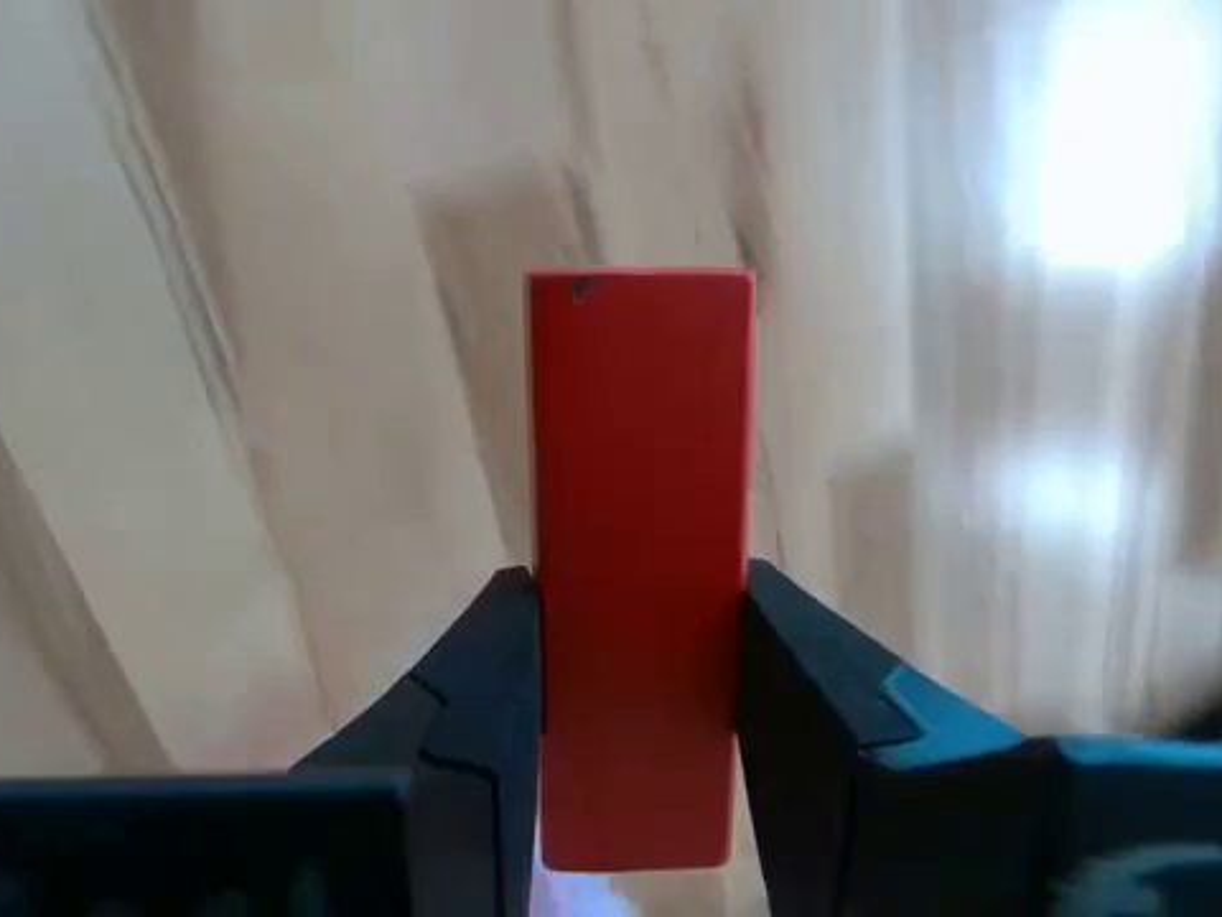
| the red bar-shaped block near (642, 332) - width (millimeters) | 23 |
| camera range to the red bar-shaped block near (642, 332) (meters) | 0.089 |
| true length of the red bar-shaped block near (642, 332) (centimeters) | 7.0 |
